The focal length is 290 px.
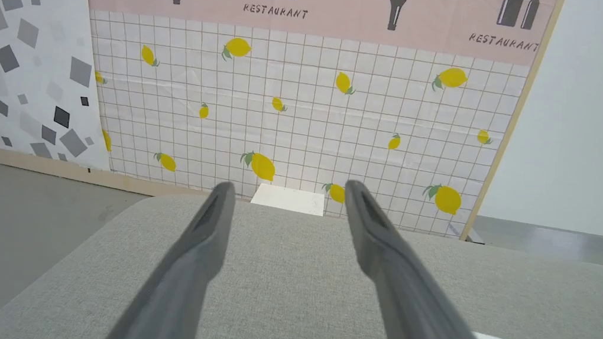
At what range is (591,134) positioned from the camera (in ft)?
3.240

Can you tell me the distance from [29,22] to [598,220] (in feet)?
6.852

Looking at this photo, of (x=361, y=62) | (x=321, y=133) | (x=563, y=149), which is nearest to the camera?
(x=361, y=62)

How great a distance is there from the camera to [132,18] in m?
0.806

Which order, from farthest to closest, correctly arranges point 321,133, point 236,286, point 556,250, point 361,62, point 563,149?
1. point 556,250
2. point 563,149
3. point 321,133
4. point 361,62
5. point 236,286

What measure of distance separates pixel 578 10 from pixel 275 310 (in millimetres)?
1174

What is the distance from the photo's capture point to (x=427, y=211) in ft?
3.134

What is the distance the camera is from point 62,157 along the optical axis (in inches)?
40.34

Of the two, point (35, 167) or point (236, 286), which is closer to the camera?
point (236, 286)

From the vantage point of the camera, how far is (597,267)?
16.70 inches

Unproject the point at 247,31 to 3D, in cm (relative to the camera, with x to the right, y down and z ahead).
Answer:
(-15.0, -38.8, 79.7)

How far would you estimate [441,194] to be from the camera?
0.927 meters

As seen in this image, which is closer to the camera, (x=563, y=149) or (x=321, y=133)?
(x=321, y=133)

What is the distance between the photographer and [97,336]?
220 millimetres

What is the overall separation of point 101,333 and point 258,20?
785mm

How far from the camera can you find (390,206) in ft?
3.153

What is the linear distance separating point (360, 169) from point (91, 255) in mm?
752

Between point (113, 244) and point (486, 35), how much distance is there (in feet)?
3.015

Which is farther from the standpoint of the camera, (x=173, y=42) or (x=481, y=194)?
(x=481, y=194)

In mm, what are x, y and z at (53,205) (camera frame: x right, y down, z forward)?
(-869, 125, 930)

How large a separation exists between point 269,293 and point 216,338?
0.068 meters

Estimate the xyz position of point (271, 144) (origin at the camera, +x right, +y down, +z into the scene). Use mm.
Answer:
(-100, -81, 924)

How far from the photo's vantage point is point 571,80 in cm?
93.0
